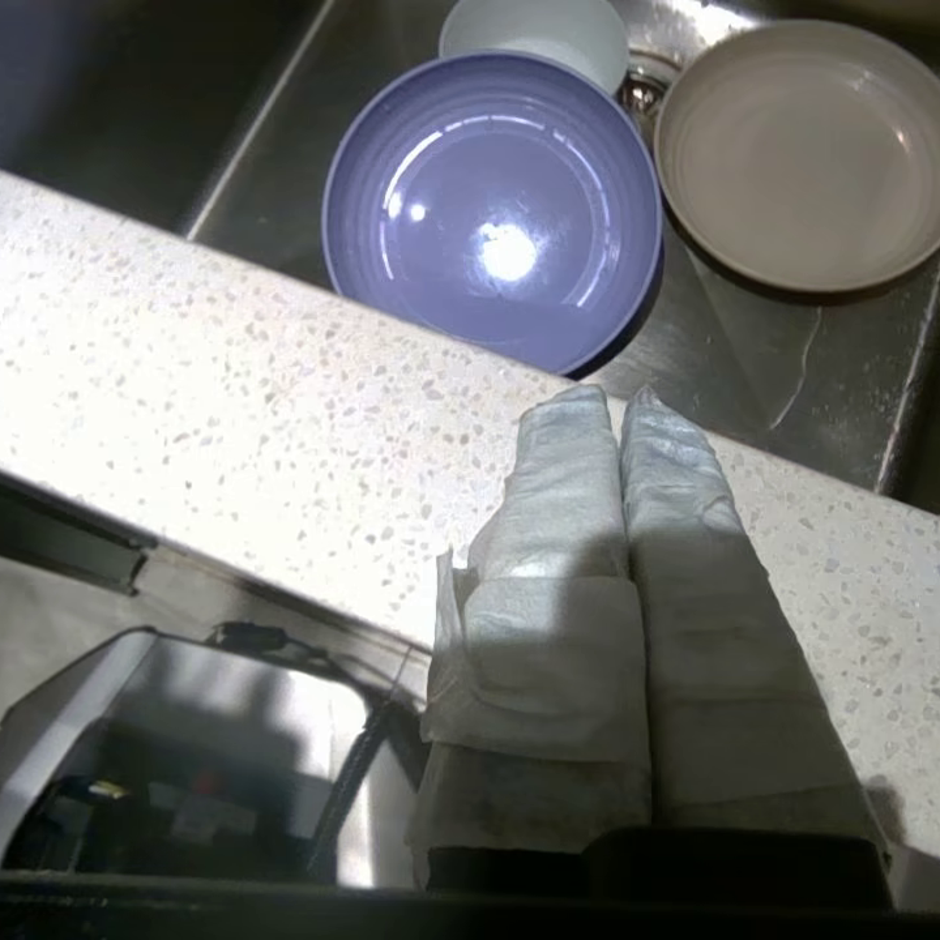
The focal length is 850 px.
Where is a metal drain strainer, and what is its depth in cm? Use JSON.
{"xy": [646, 81], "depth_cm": 57.3}
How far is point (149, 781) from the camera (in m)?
0.819
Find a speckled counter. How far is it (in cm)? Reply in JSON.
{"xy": [149, 380], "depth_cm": 28.5}
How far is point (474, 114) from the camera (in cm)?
49.6
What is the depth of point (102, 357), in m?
0.288
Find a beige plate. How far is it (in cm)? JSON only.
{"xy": [812, 153], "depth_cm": 54.7}
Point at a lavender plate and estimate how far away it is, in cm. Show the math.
Pixel: (495, 210)
Opposite edges: (342, 142), (659, 255)
Span in the image = √((659 - 342)² + (255 - 142)²) = 337 px
Physical span ≈ 19.3 cm
Distance = focal length · physical span / span in the image = 850 · 19.3 / 337 = 48.7 cm
